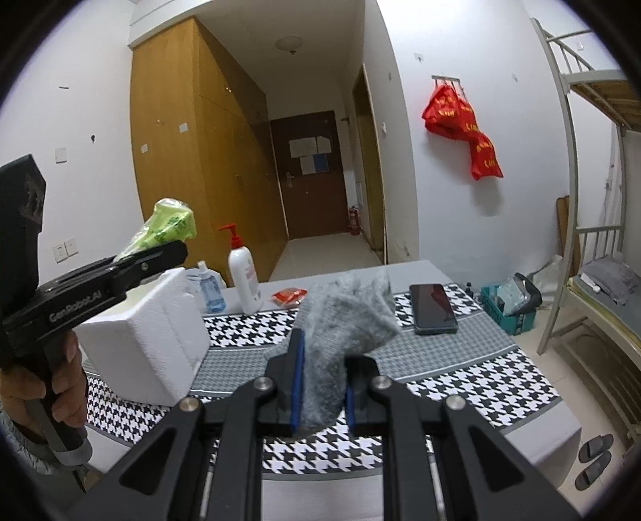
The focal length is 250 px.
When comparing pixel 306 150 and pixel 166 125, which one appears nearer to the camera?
pixel 166 125

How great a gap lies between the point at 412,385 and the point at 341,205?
3.842 metres

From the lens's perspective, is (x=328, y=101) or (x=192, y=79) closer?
(x=192, y=79)

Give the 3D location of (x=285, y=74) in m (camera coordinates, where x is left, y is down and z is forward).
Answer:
(0.507, -2.784, 2.595)

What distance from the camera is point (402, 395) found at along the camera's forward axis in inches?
2.69

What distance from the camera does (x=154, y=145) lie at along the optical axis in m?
1.241

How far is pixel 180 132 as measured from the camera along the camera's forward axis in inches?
48.21

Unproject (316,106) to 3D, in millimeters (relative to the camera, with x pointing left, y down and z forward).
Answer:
(76, -2646, 3272)

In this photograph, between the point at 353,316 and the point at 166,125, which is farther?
the point at 166,125

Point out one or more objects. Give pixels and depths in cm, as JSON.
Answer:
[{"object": "white pump bottle", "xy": [244, 277], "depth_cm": 49.6}, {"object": "grey sock", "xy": [345, 321], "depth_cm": 8.7}, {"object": "red packet", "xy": [289, 297], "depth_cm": 52.8}, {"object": "tissue pack", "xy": [168, 225], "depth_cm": 15.3}, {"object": "small blue bottle", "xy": [210, 291], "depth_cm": 54.6}, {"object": "dark phone", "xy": [433, 309], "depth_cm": 42.0}]

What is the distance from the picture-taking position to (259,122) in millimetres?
2762

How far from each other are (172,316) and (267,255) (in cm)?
248.2

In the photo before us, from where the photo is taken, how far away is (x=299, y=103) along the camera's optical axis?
325.4 cm

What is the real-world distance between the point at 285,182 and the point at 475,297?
325.6 cm

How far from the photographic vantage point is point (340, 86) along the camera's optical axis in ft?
10.064

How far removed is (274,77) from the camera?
262.5 centimetres

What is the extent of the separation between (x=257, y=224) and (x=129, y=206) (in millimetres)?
1365

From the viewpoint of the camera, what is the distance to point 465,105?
3.196 feet
